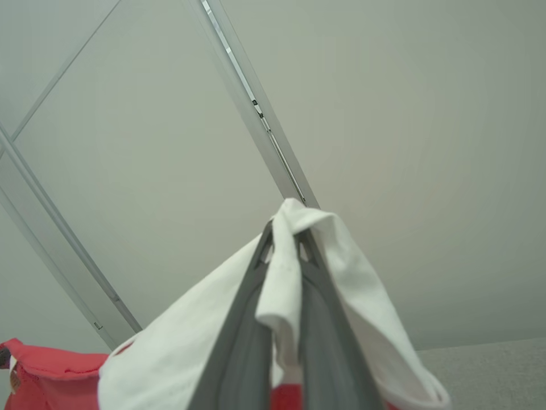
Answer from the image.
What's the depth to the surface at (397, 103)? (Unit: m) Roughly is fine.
Approximately 0.57 m

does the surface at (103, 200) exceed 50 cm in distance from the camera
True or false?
True

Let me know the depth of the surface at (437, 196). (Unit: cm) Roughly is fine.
Approximately 59 cm

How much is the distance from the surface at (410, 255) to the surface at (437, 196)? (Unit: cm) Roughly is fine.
Approximately 16 cm

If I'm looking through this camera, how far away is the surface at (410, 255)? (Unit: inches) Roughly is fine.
Approximately 26 in

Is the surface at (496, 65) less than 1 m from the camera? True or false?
True

